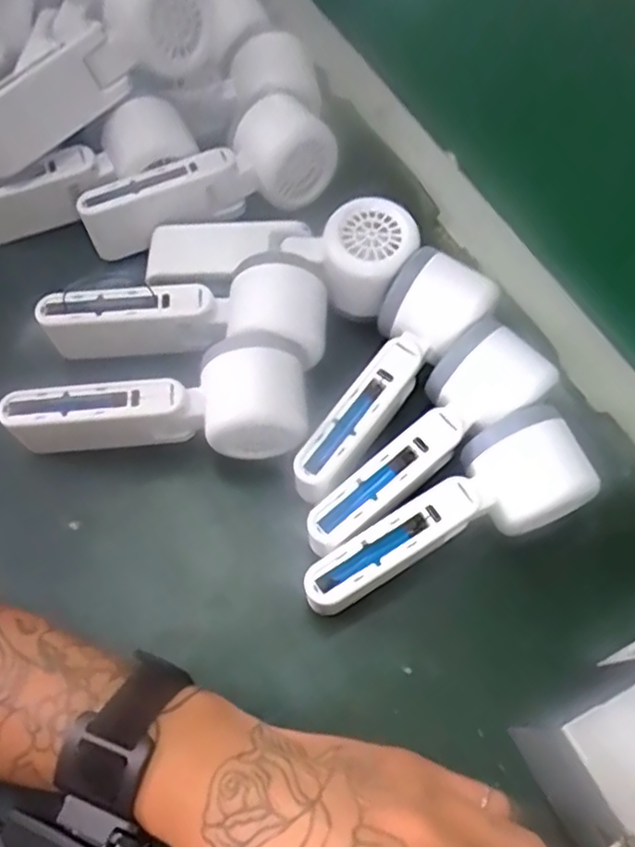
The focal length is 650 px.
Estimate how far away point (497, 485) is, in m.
0.316
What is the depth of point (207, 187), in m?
0.393
